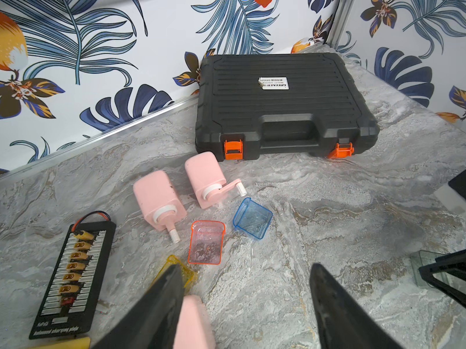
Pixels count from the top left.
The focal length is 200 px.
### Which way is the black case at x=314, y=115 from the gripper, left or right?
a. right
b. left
a. right

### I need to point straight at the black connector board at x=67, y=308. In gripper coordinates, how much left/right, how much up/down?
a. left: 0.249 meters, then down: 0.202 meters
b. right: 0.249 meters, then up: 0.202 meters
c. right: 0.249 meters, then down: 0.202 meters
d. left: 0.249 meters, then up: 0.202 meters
a. left: 0.249 meters, then down: 0.202 meters

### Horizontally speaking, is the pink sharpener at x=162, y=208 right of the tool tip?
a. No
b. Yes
a. No

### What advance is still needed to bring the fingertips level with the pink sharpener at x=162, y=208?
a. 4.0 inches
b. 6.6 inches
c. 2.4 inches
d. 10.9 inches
b. 6.6 inches

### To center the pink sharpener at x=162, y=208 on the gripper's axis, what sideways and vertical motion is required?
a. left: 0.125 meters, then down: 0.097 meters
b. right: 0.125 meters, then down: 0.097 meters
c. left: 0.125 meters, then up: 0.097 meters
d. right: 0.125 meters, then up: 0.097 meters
a. left: 0.125 meters, then down: 0.097 meters

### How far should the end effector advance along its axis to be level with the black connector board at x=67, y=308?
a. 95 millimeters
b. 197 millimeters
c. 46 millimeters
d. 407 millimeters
a. 95 millimeters

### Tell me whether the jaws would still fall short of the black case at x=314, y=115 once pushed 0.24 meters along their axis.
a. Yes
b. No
a. Yes

